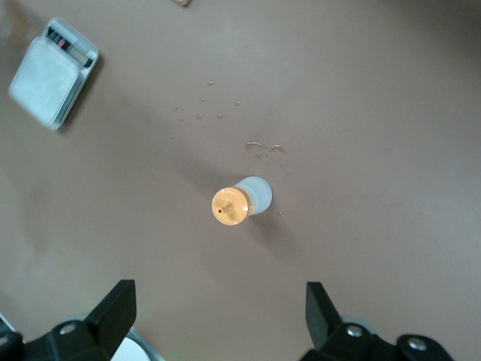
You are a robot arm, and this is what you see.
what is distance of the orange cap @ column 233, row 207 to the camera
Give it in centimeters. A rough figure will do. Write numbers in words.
Forty centimetres

